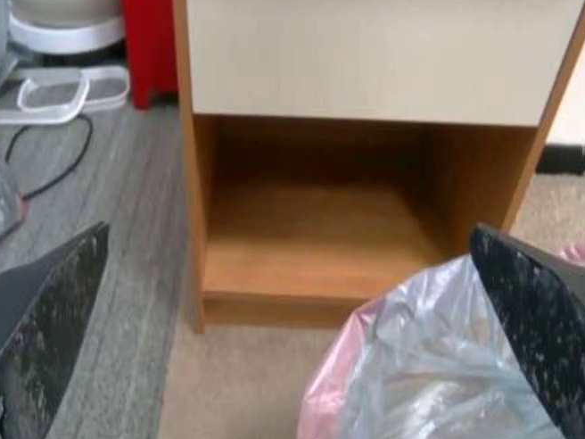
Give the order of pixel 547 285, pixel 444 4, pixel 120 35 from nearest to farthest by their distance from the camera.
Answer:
pixel 547 285 → pixel 444 4 → pixel 120 35

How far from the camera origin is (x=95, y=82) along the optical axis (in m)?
1.020

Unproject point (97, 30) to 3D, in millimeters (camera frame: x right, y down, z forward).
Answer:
(-477, -347, 1019)

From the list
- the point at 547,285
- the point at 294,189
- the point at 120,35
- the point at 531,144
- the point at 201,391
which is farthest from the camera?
the point at 120,35

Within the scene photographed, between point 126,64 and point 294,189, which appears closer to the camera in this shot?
point 294,189

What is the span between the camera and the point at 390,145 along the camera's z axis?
0.828 meters

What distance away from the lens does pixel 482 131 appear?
1.977 ft

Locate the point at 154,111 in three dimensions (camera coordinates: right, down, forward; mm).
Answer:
(-318, -188, 976)

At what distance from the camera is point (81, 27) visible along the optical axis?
0.999m

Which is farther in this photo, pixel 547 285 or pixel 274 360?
pixel 274 360

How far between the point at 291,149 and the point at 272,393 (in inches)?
13.66

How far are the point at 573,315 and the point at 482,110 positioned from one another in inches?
16.41

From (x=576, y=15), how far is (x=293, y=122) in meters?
0.459

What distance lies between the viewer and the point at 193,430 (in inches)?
21.02

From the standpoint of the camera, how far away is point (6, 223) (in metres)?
0.694

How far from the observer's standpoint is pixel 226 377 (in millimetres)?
582

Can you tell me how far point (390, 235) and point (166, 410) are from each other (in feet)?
1.245

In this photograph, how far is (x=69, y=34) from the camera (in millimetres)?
989

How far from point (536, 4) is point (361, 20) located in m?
0.155

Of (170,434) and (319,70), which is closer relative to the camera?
(319,70)

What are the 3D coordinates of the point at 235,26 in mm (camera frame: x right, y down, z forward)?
(-55, -137, 410)

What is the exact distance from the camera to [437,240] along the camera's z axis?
27.05 inches

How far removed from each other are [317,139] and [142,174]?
347 mm
